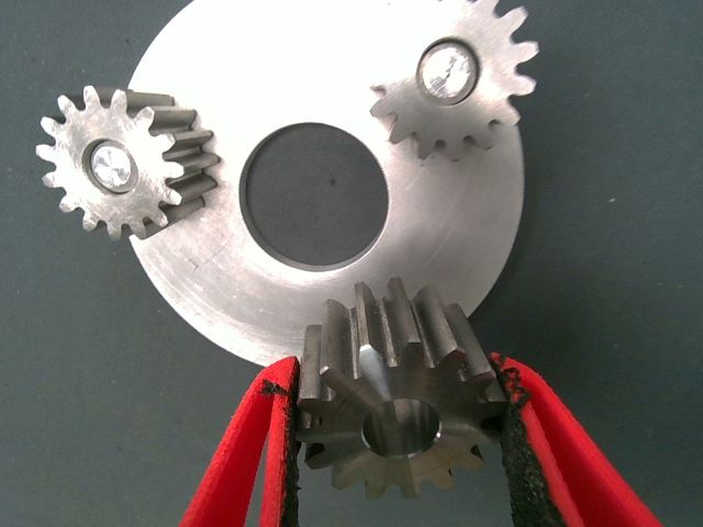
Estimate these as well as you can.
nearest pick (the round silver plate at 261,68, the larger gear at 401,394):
larger gear
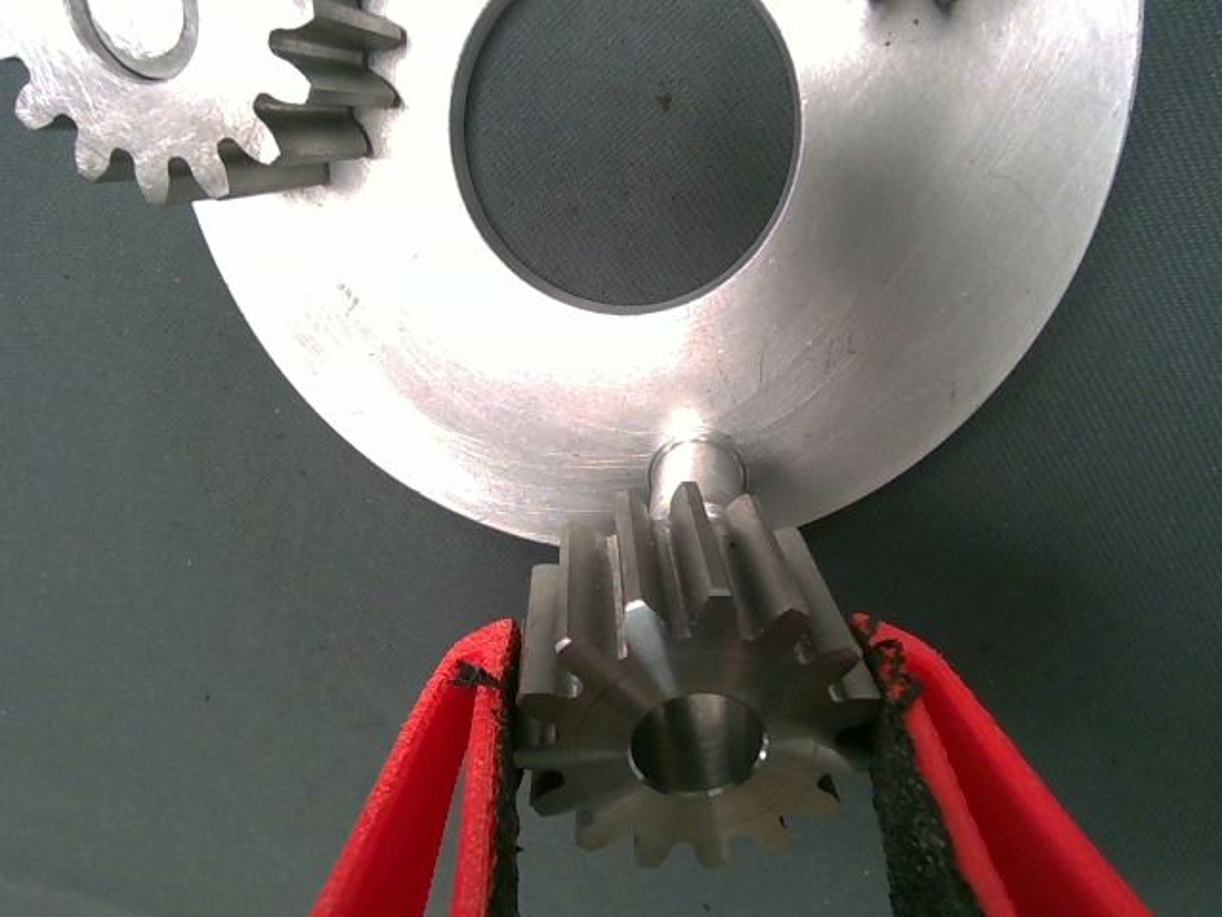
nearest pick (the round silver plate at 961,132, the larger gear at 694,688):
larger gear
